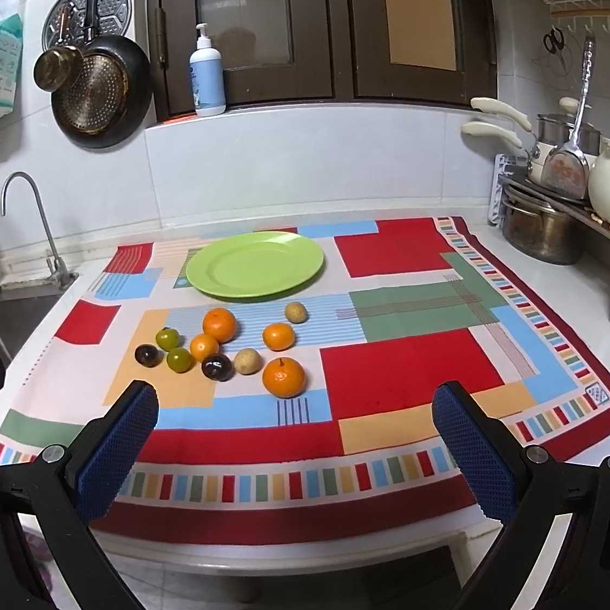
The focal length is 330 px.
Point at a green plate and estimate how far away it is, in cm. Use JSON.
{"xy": [255, 263], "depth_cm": 54.7}
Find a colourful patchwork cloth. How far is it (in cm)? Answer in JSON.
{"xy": [398, 360], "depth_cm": 34.3}
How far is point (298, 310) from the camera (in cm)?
40.2
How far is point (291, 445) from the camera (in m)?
0.262
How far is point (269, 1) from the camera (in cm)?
49.4
